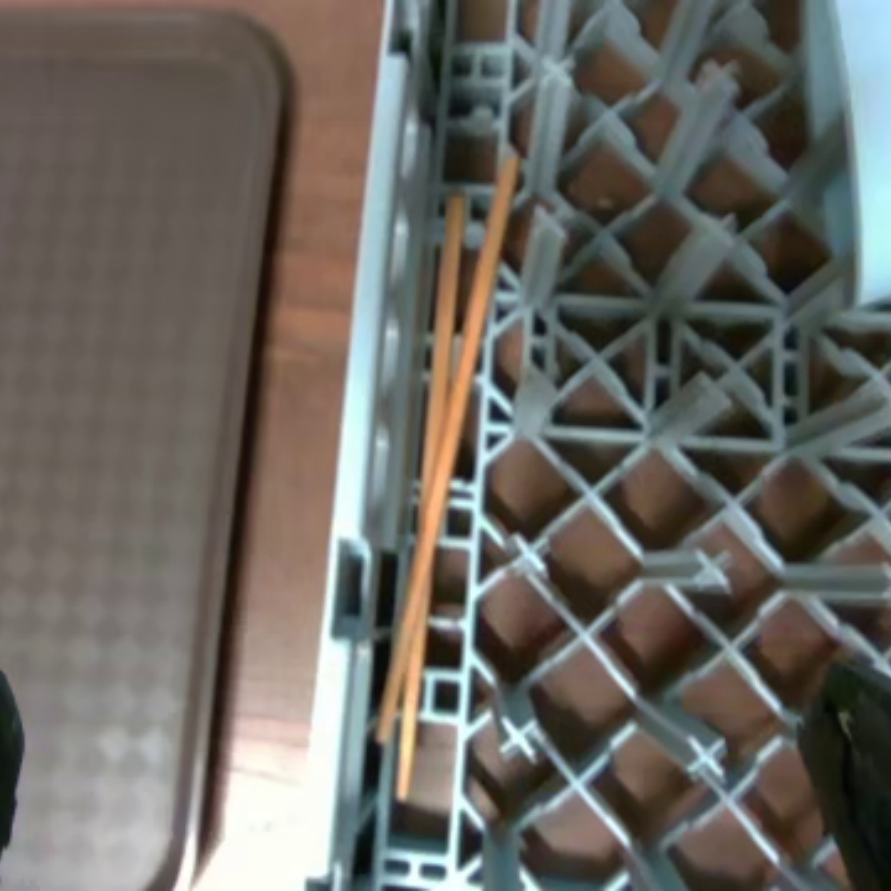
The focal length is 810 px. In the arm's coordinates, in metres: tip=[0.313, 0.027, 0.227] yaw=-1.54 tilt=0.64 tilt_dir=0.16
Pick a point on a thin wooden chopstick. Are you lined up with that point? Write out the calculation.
Thin wooden chopstick: pixel (402, 669)
Spot straight below the gripper: (454, 647)
Offset right in the picture ≈ -0.019 m
Offset up in the picture ≈ -0.007 m
Picture right, in the arm's axes = (cos(yaw), sin(yaw)) = (cos(-1.54), sin(-1.54)) = (0.031, -1.000)
Picture up, in the arm's axes = (-sin(yaw), cos(yaw)) = (1.000, 0.031)
Move = offset right · picture right + offset up · picture up = -0.019 · (0.031, -1.000) + (-0.007) · (1.000, 0.031) = (-0.008, 0.019) m
Goal = tip + move = (0.313, 0.027) + (-0.008, 0.019) = (0.305, 0.046) m
Length of the move = √((-0.008)² + 0.019²) = 0.021 m
Lined up (within 0.02 m)? 0.021 ≥ 0.02, so no
